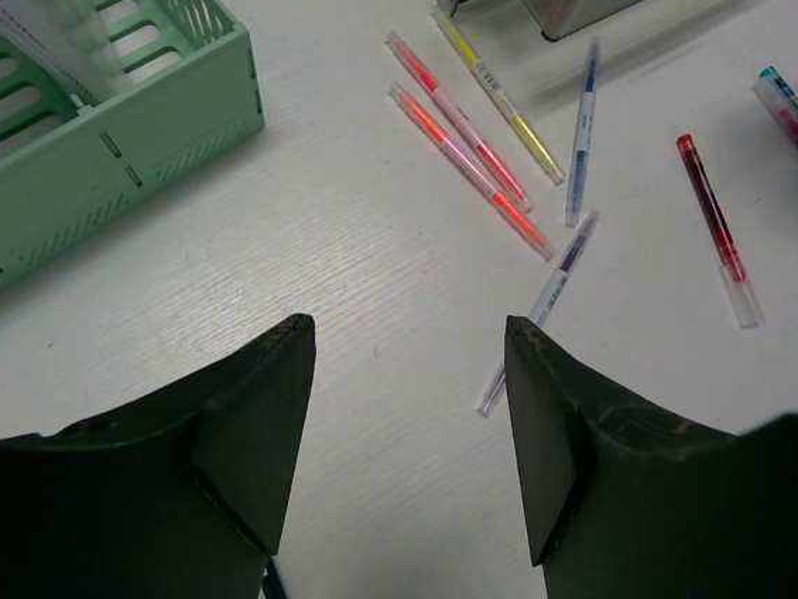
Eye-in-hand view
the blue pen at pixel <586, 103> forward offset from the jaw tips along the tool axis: 259 mm
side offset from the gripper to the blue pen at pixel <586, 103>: 118 mm to the right
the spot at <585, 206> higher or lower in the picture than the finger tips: higher
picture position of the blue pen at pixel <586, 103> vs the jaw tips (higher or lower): higher
